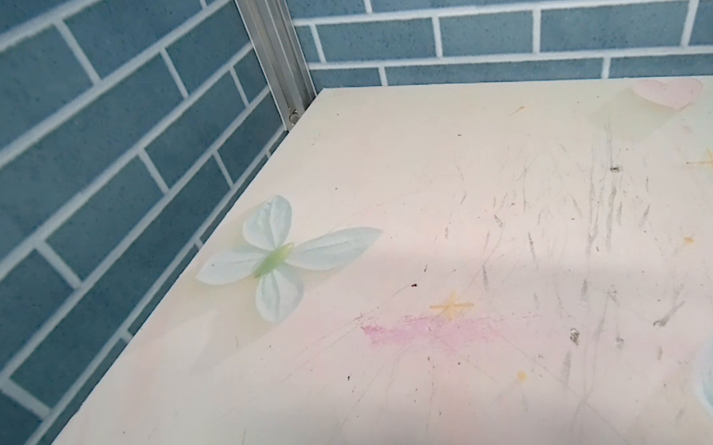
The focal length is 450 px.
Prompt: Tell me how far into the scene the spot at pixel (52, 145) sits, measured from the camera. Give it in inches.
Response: 12.4in

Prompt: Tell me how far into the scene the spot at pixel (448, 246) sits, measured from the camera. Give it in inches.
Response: 10.8in

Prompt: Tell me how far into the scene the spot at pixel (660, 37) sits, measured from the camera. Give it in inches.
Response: 14.0in

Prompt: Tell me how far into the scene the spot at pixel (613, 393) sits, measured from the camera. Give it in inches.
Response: 7.0in

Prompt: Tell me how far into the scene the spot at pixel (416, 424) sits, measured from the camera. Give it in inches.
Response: 7.7in

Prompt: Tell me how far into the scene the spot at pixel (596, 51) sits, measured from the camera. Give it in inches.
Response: 15.2in

